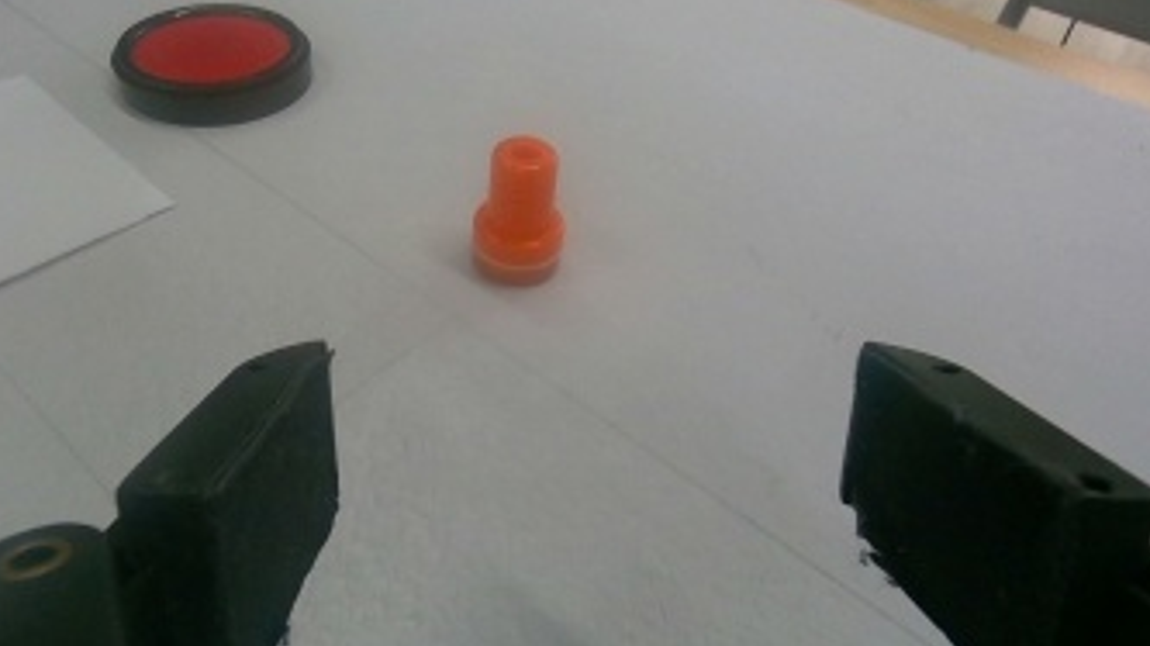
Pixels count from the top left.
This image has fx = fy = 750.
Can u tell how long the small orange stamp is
That's around 40 millimetres.
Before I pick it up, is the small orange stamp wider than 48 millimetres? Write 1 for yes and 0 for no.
0
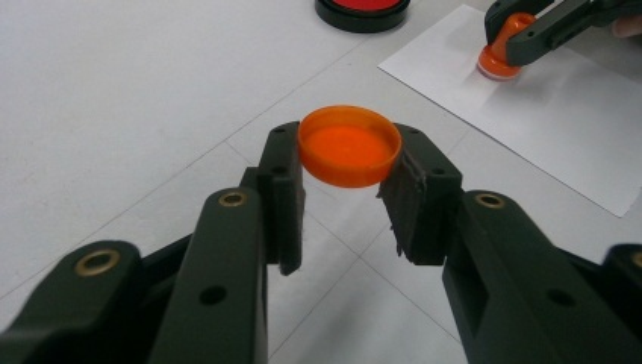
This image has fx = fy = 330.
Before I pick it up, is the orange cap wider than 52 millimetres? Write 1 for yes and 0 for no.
0
